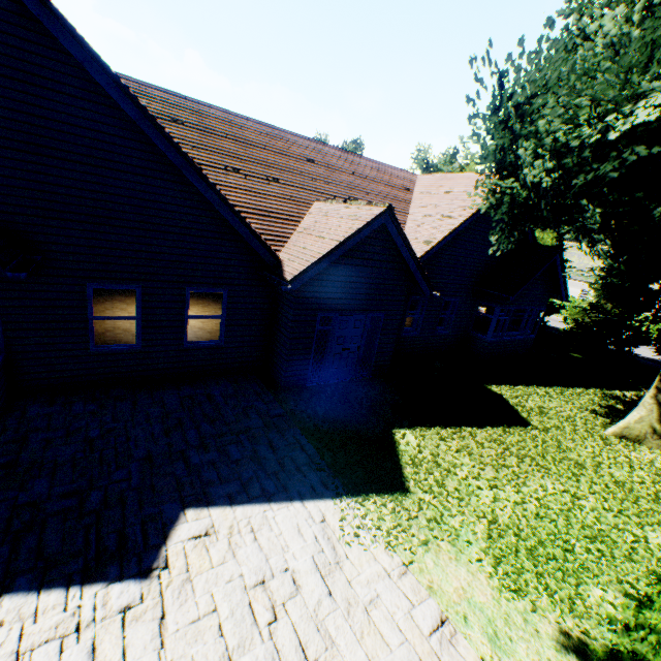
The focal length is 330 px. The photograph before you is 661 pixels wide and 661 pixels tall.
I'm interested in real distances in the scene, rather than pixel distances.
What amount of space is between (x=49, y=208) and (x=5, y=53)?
242 centimetres

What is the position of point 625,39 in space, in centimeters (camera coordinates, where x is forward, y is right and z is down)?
(710, 633, -624)

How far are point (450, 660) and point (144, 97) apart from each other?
1438 cm

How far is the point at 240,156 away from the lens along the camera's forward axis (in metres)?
10.7

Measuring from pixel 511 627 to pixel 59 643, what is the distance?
5406mm

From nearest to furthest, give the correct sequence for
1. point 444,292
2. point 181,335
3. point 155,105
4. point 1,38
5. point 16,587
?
point 16,587 < point 1,38 < point 181,335 < point 155,105 < point 444,292

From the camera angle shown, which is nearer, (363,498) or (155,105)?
(363,498)

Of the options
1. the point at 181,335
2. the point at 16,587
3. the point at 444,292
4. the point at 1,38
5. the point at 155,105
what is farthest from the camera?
the point at 444,292

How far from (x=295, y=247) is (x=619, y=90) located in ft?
22.9

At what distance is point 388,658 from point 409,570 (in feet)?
3.95

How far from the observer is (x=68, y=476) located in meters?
5.47

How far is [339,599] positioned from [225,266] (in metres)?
7.31

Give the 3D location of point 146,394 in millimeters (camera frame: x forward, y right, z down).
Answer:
(8086, -4510, 1554)

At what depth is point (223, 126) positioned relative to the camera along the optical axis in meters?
11.2

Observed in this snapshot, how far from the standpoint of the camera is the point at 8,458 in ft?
18.4

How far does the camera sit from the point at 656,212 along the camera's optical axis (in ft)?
19.2

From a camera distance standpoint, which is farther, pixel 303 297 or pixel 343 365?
pixel 343 365

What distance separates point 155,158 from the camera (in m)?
7.06

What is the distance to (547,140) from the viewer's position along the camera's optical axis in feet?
23.1

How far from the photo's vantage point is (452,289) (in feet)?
45.8

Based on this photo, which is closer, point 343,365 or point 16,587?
point 16,587

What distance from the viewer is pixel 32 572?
4.07 m

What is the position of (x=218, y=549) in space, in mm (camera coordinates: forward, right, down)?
(4734, -1605, 3144)
